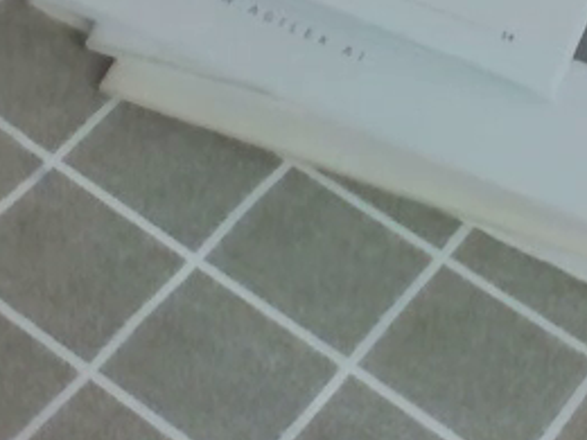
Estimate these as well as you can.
Question: Camera distance of the surface at (256, 10)? Tell me briefly.
Answer: About 14.5 inches.

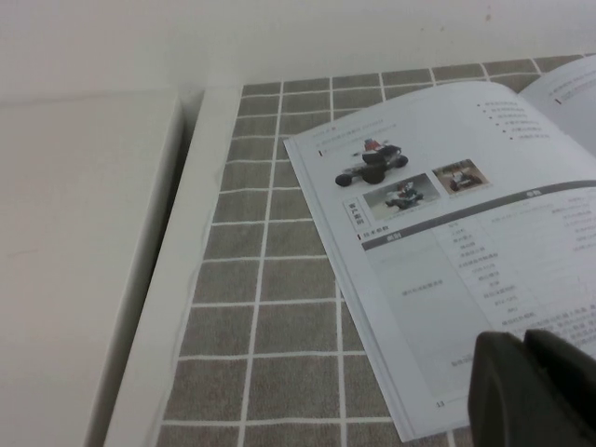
Question: Camera distance of the surface at (326, 375)? Tell me briefly.
Answer: About 12.1 inches.

